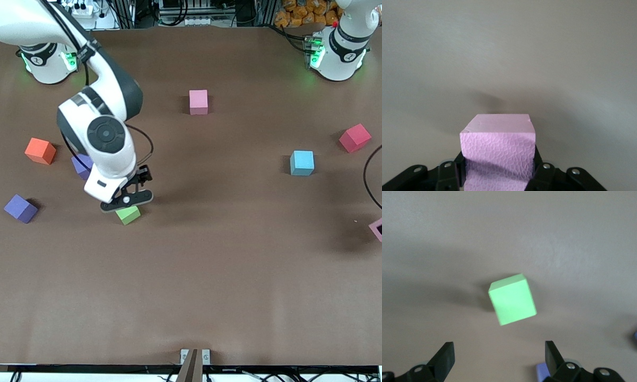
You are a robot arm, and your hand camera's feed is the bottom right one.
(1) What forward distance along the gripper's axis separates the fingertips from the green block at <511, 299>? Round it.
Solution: about 7 cm
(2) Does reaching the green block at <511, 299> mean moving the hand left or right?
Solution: right
